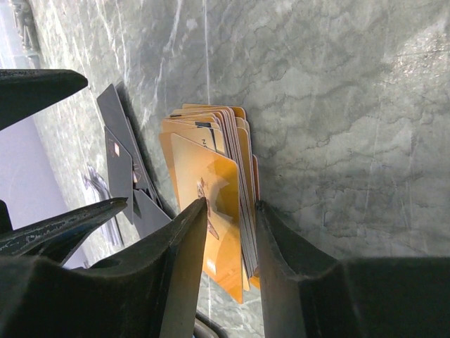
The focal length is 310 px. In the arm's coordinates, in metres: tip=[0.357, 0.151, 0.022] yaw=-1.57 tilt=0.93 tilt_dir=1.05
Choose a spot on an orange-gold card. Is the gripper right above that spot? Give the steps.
Orange-gold card: at (206, 170)
Going straight down, the gripper lands at: (230, 205)
Error right in the picture ≈ -0.012 m
Error up in the picture ≈ 0.016 m
Picture right, in the arm's axes = (cos(yaw), sin(yaw)) = (cos(-1.57), sin(-1.57)) = (0.001, -1.000)
Picture up, in the arm's axes = (-sin(yaw), cos(yaw)) = (1.000, 0.001)
Move = error right × picture right + error up × picture up = -0.012 × (0.001, -1.000) + 0.016 × (1.000, 0.001) = (0.016, 0.012) m
New position = tip + move = (0.357, 0.151) + (0.016, 0.012) = (0.373, 0.163) m
Distance to move = √(0.016² + 0.012²) = 0.02000 m
Lined up (within 0.02 m)? 0.02000 ≥ 0.02, so no
